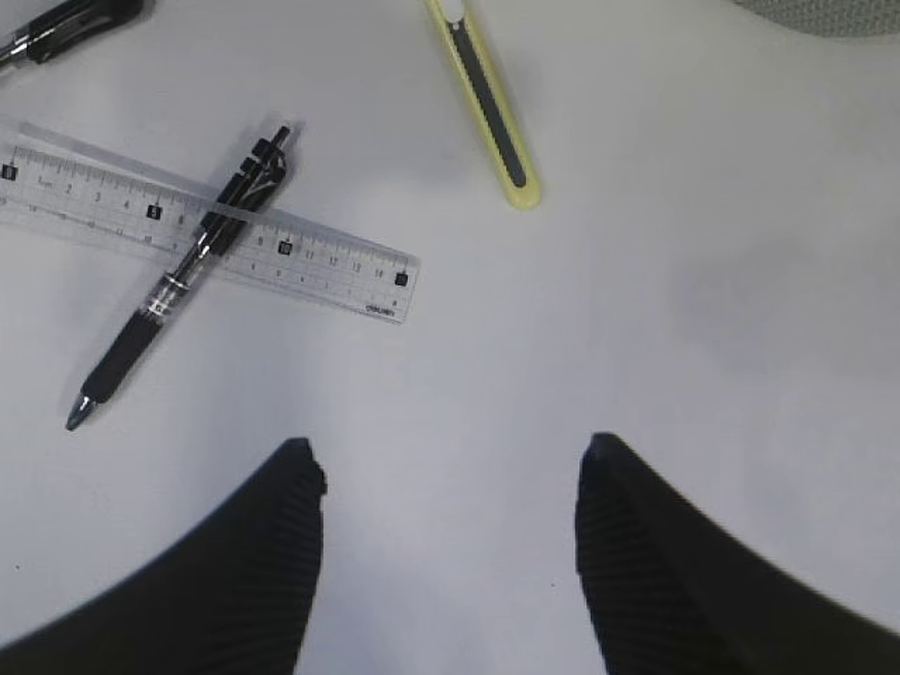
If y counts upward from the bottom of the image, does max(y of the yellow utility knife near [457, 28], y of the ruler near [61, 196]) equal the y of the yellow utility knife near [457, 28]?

yes

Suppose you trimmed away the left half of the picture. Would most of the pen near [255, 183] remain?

no

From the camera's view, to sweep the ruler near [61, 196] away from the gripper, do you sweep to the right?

no

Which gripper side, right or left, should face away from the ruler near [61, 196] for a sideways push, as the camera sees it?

right

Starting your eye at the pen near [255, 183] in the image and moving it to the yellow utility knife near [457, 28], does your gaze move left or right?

right

